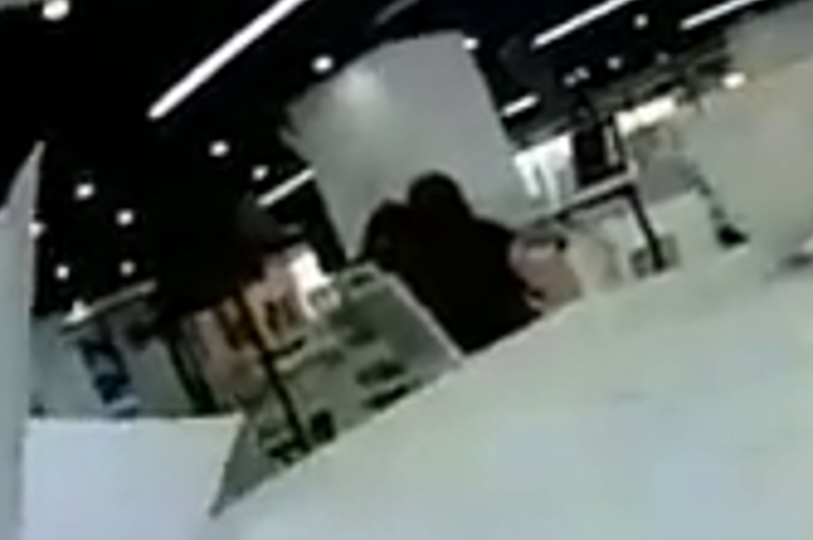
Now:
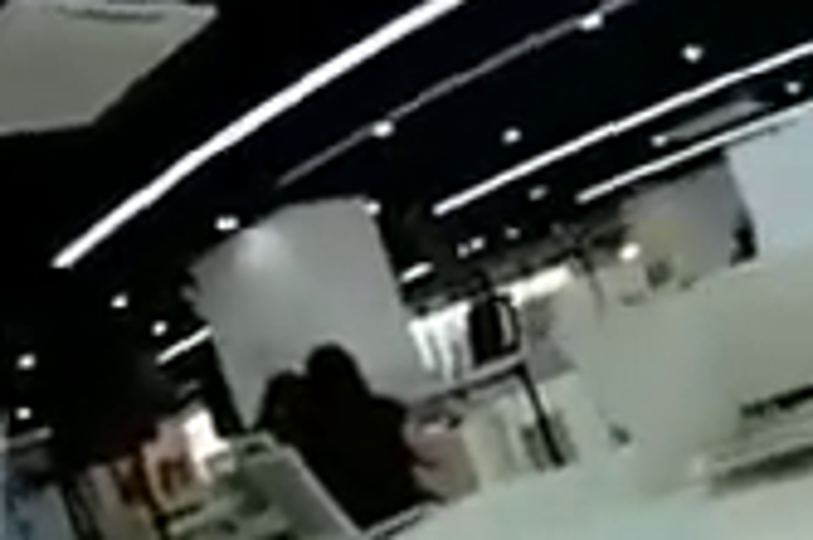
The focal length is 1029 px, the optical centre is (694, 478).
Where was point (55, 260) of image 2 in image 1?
[149, 113]
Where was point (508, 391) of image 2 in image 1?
[615, 213]
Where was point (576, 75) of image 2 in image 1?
out of view
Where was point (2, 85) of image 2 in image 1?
out of view
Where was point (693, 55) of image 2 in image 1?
out of view
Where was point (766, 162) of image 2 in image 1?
out of view
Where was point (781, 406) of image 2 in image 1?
out of view
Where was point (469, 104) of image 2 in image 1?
out of view
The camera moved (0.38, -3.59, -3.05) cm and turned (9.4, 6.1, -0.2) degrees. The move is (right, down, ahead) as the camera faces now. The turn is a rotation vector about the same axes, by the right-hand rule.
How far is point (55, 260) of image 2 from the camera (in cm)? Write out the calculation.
Same point in image 1: (149, 113)
Lens distortion: too large to triangulate
Depth ~ 468.1 cm
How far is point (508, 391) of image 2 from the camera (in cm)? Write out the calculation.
Same point in image 1: (615, 213)
Lens distortion: small
Corrected for the turn = (615, 213) rotated by (-9.4, -6.1, 0.2) degrees = (508, 385)
Disparity in y = 385 - 391 = -6 px, too small to triangulate
Depth ~ 397.0 cm
